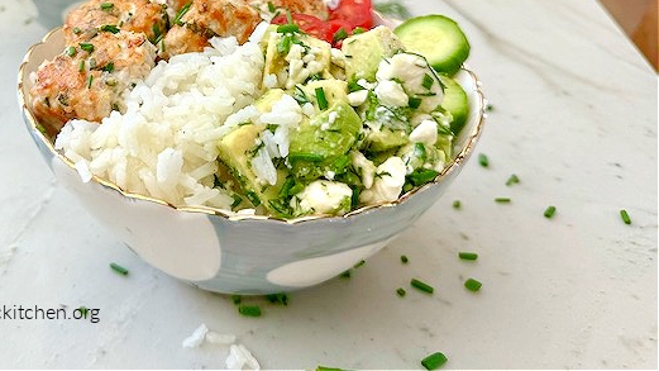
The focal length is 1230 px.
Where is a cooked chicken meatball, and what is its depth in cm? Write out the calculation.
Location: (90, 77)
Opposite edges: (33, 112), (151, 43)
Span in pixels = sqrt((151 - 33)**2 + (112 - 43)**2) = 137 px
Actual span ~ 4.6 cm
Depth = focal length * actual span / span in pixels = 1230 * 4.6 / 137 = 41.3 cm
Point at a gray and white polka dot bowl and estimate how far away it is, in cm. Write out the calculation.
Location: (234, 234)
Opposite edges: (56, 174), (412, 223)
Span in pixels = sqrt((412 - 56)**2 + (223 - 174)**2) = 359 px
Actual span ~ 11.3 cm
Depth = focal length * actual span / span in pixels = 1230 * 11.3 / 359 = 38.7 cm
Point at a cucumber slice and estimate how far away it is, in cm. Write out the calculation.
Location: (435, 41)
Opposite edges: (401, 23), (467, 57)
Span in pixels = sqrt((467 - 401)**2 + (57 - 23)**2) = 74 px
Actual span ~ 2.7 cm
Depth = focal length * actual span / span in pixels = 1230 * 2.7 / 74 = 44.9 cm
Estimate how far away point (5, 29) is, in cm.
61.1
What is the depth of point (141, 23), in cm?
44.2
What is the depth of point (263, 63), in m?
0.42
